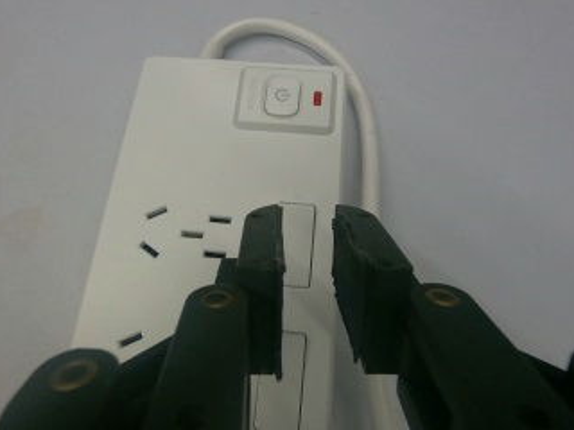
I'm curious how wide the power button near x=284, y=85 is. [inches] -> I'd say 0.5 in.
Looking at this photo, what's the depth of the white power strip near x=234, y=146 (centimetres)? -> 14.8 cm from the camera.
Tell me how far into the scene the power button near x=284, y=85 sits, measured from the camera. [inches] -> Somewhere near 6.0 in.
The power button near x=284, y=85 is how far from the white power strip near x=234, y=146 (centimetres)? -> Straight line: 3.2 cm.
